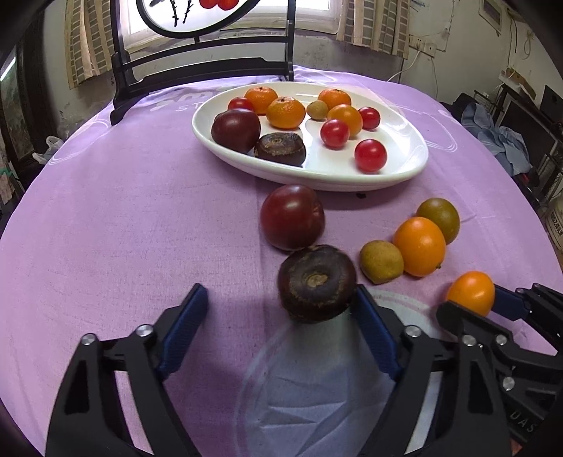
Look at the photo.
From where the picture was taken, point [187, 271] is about 0.124 meters away.
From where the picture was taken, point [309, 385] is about 0.089 meters away.
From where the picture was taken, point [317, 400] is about 0.084 meters away.
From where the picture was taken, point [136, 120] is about 0.262 meters away.
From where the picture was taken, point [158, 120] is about 0.252 meters away.
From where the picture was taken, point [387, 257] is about 0.111 meters away.
